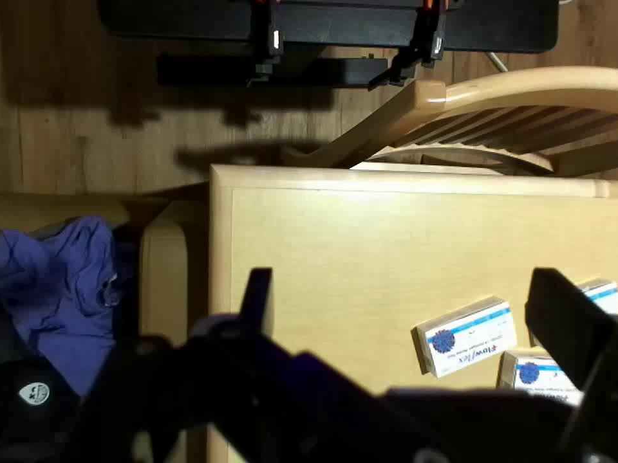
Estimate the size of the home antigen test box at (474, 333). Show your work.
True size ≈ 12.7 cm
Edge pixels: (422, 353), (512, 319)
Size in the image = √((512 - 422)² + (353 - 319)²) = 96 px
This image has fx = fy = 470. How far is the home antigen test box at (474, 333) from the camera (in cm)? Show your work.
Depth = focal length · true size / size in the image = 470 · 12.7 / 96 = 62.2 cm
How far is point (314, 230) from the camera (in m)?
0.57
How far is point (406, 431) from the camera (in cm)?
7.5
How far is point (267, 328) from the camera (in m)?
0.14
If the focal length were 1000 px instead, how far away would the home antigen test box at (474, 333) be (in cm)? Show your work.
Depth = focal length · true size / size in the image = 1000 · 12.7 / 96 = 132.3 cm
